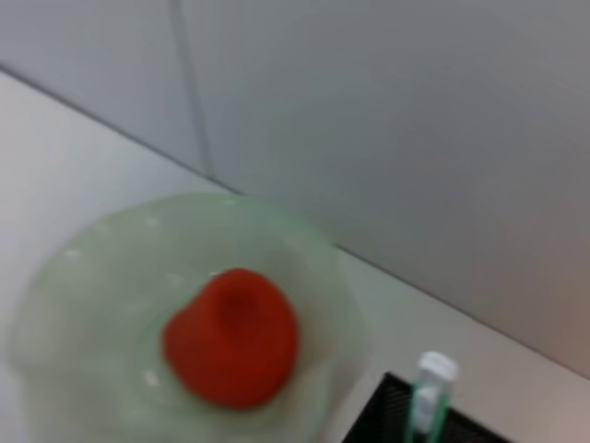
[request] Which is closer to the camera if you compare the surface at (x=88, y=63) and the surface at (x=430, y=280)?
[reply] The surface at (x=430, y=280) is in front.
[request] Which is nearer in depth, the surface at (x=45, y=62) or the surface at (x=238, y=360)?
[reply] Closer: the surface at (x=238, y=360)
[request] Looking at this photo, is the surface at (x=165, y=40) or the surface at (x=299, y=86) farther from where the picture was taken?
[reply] The surface at (x=165, y=40) is the farther one.
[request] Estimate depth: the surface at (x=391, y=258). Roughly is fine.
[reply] Roughly 414 mm.
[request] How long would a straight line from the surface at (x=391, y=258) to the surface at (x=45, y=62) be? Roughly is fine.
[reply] ~424 mm
